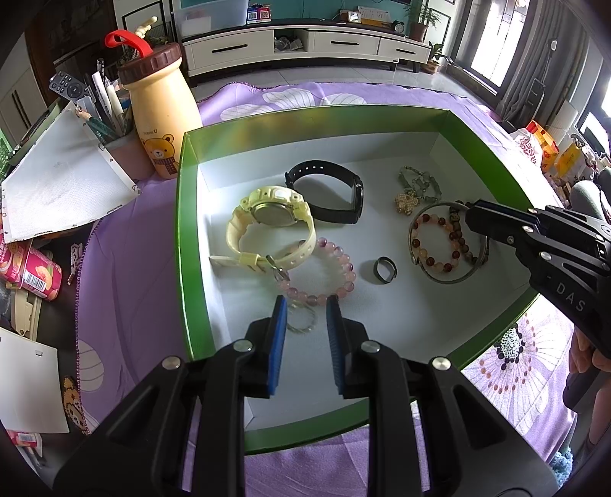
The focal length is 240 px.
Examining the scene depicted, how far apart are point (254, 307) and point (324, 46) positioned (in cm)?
183.8

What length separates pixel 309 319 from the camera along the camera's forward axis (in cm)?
15.9

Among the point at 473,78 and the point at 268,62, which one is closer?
the point at 268,62

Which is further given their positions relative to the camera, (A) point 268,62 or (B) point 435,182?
(A) point 268,62

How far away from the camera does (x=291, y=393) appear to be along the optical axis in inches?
5.22

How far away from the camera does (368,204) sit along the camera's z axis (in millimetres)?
212

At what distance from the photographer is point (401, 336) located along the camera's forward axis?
0.506ft

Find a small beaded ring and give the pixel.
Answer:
(302, 319)

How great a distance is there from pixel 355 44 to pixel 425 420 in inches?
79.23

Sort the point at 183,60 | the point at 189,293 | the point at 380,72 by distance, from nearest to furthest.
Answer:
the point at 189,293 < the point at 183,60 < the point at 380,72

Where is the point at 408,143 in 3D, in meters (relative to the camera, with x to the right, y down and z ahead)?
(0.118, -0.113, 0.233)

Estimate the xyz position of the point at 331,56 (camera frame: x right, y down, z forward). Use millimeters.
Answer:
(193, -1391, 1344)

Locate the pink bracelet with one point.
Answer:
(325,273)

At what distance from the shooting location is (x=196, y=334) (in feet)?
0.303

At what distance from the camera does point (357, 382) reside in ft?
0.212

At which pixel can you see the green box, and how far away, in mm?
(183,229), 116 mm

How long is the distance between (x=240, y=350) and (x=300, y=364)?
85mm

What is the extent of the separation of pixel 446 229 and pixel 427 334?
0.106 metres

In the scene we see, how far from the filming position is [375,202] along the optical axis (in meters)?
0.213

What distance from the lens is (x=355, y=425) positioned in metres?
0.069
